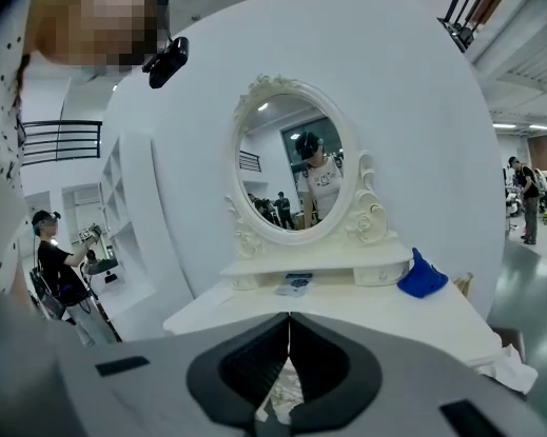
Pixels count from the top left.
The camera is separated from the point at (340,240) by 54.8 cm.
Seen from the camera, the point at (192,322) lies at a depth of 47.6 cm.
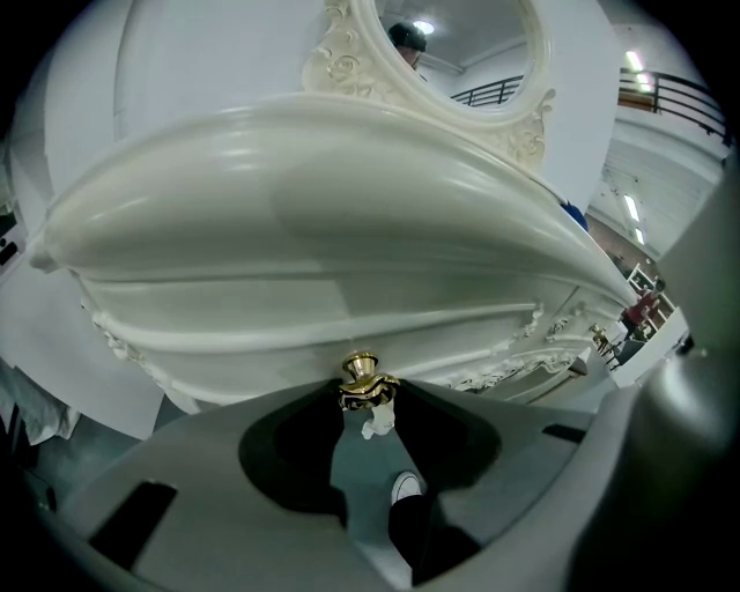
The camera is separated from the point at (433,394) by 7.1 cm.
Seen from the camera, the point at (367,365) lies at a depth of 9.4 cm.
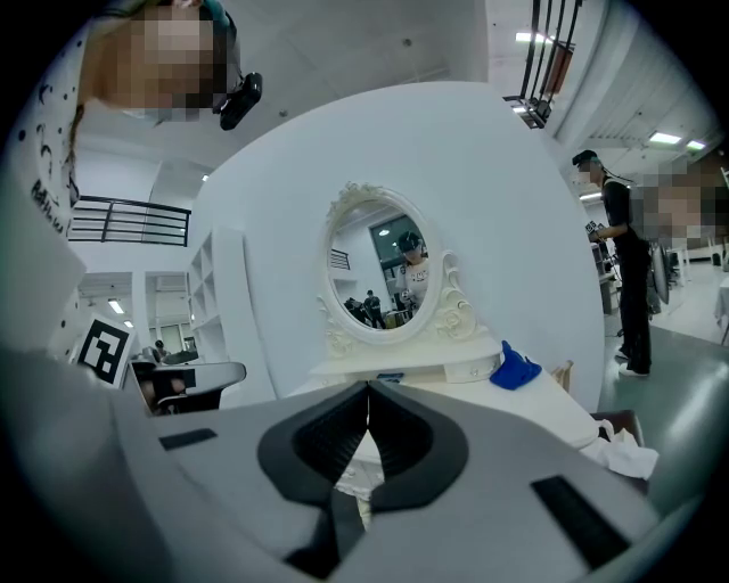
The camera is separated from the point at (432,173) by 59.1 cm.
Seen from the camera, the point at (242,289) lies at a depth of 108.8 cm.
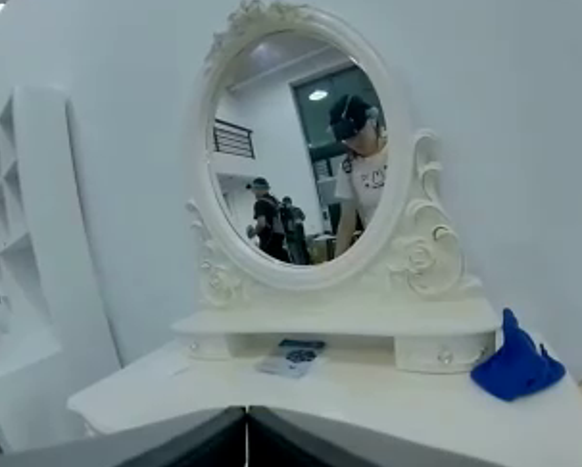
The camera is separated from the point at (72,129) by 106.9 cm.
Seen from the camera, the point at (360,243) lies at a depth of 62.0 cm.
